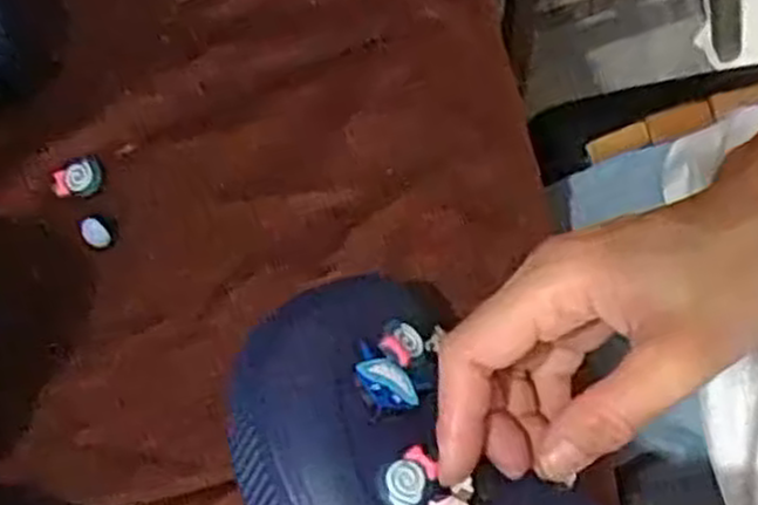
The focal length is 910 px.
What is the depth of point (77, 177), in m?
0.44
